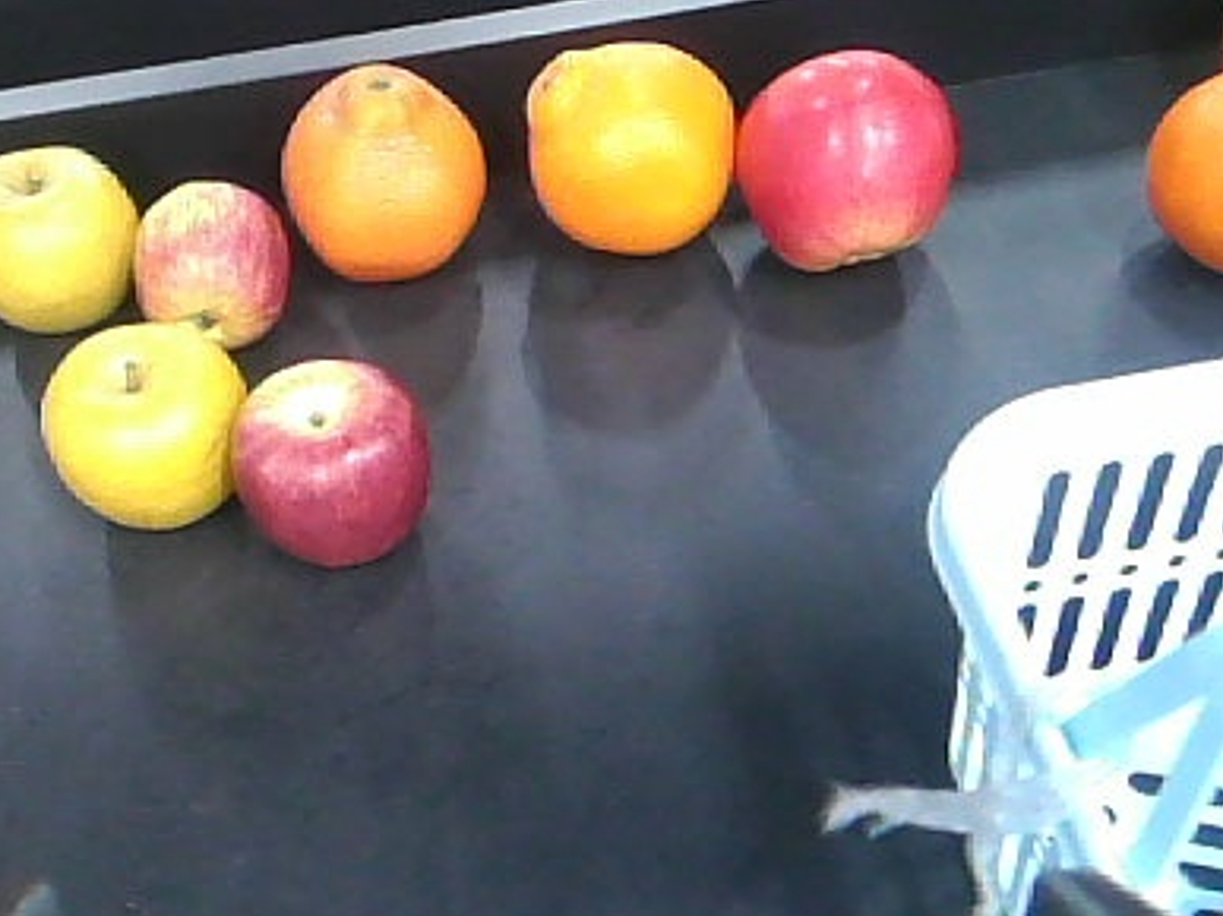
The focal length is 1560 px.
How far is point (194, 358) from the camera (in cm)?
62.2
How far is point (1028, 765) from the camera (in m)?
0.391
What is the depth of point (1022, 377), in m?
0.671
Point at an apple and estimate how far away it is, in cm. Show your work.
Position in the image: (851, 137)
Edges: (745, 190), (955, 120)
Apparent size = √((955 - 745)² + (190 - 120)²) = 221 px
Actual size ≈ 9.1 cm
Distance = focal length × actual size / apparent size = 1560 × 9.1 / 221 = 64.2 cm
